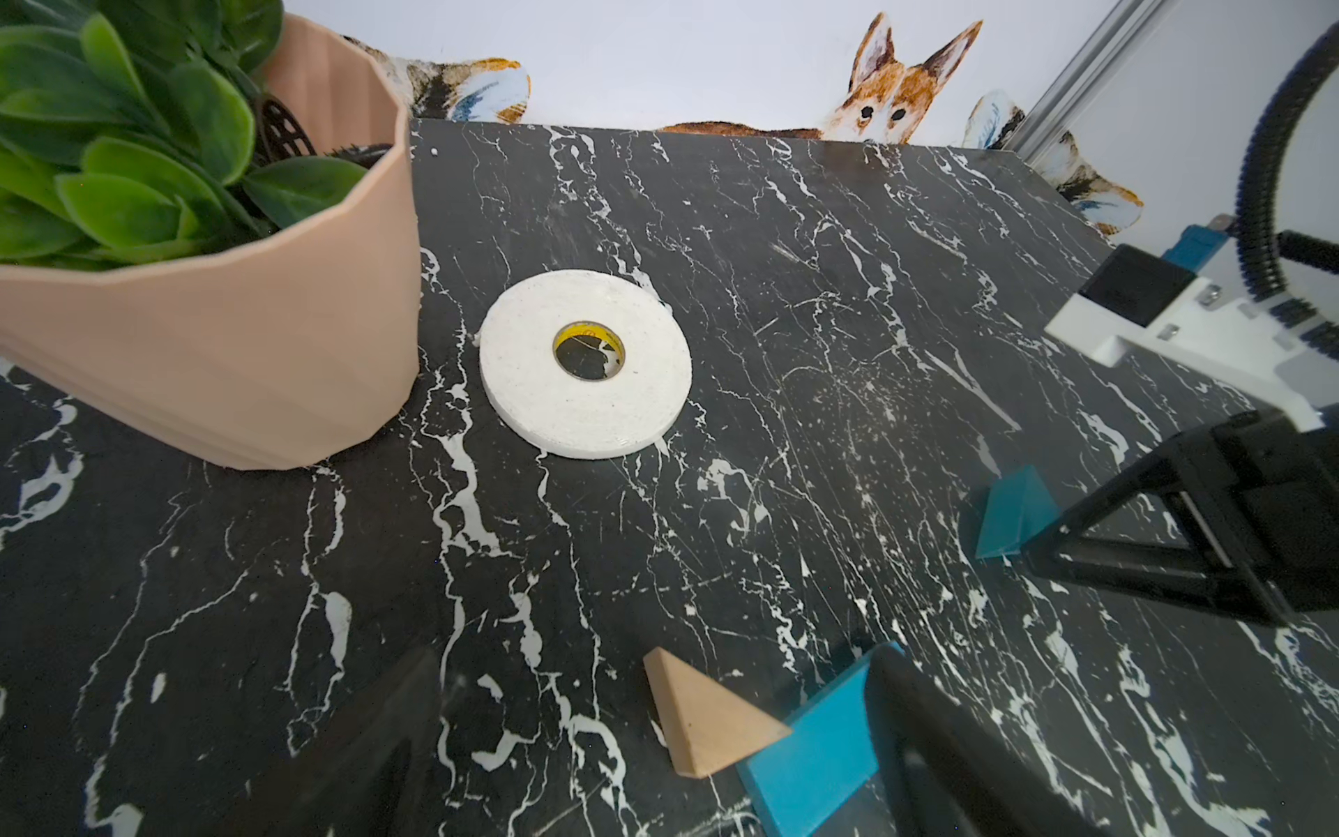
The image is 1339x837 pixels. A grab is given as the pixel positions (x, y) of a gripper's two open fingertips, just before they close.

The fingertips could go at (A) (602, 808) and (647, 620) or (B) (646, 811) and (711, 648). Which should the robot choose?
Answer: B

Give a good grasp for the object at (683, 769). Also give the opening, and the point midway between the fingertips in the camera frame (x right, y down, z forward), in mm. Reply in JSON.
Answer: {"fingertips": [[667, 809], [716, 664]], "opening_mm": 50, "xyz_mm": [15, 119, 185]}

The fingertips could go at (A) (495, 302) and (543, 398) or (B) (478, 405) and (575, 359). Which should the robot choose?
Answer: B

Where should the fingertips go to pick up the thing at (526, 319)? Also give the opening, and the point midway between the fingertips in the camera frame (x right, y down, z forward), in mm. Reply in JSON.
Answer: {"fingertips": [[454, 335], [579, 359]], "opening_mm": 70, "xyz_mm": [-78, -32, 268]}

